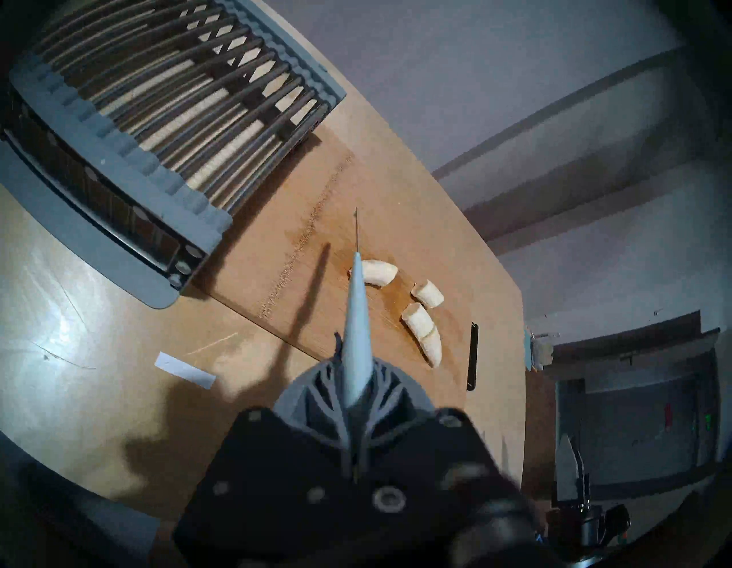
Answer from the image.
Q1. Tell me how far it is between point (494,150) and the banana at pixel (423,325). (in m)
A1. Roughly 1.597 m in a straight line.

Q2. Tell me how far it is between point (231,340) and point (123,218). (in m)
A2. Roughly 0.118 m in a straight line.

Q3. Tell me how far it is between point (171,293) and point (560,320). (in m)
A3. Roughly 3.248 m in a straight line.

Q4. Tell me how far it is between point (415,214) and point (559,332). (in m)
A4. Roughly 3.156 m in a straight line.

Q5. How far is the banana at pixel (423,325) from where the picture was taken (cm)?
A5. That's 33.0 cm.

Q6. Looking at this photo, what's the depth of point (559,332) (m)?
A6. About 2.761 m from the camera.

